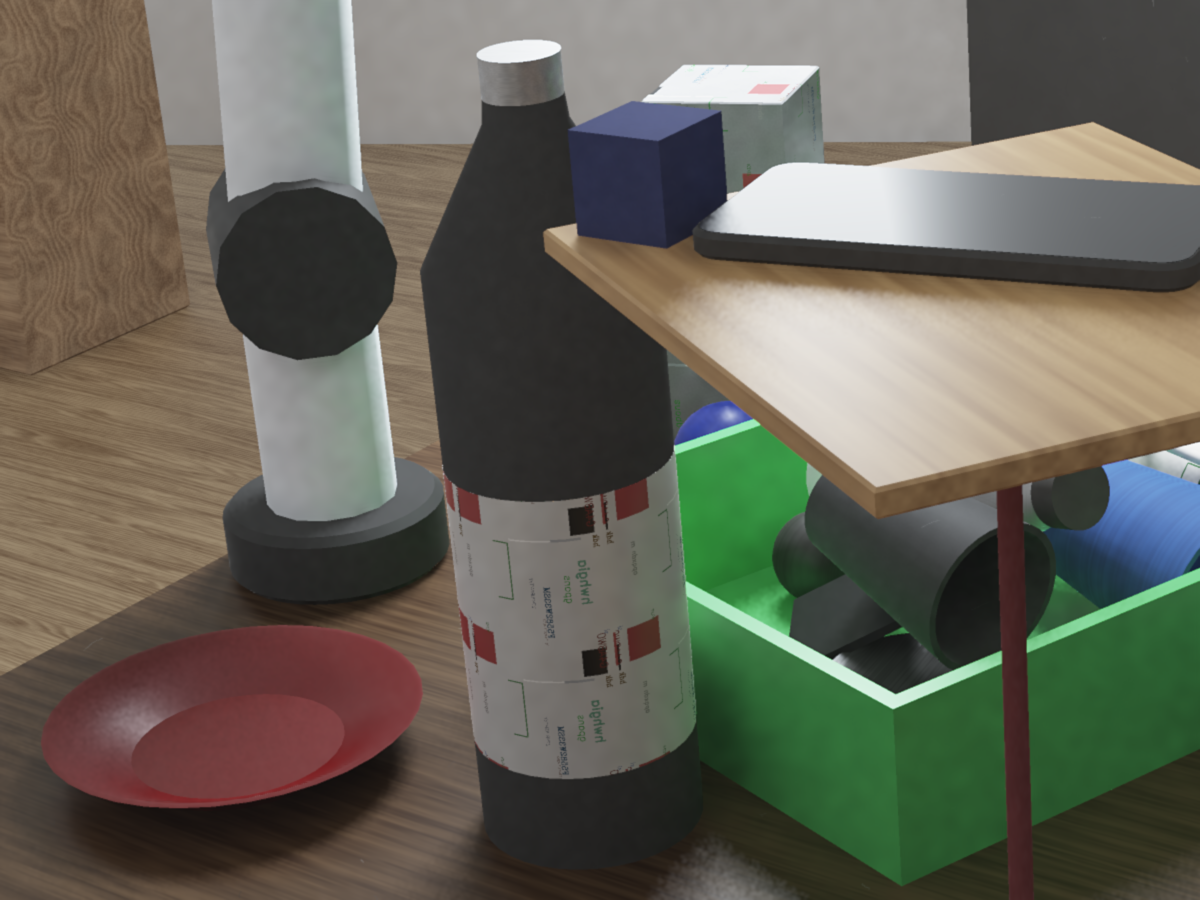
What's the 3D distance the block near 647,172 to the spot at 1040,529? 383 mm
In this picture, how far from the camera is the plate near 232,717? 1178 mm
Of the phone near 963,226 and the spot at 1040,529, which has the smaller depth? The phone near 963,226
Which is the far one, the spot at 1147,812 or the block near 647,172? The spot at 1147,812
Give the depth of the spot at 366,760 relative to the camera. 1098 mm
Report the point-to-point distance between the plate near 232,717 and the phone near 963,226. 530 mm
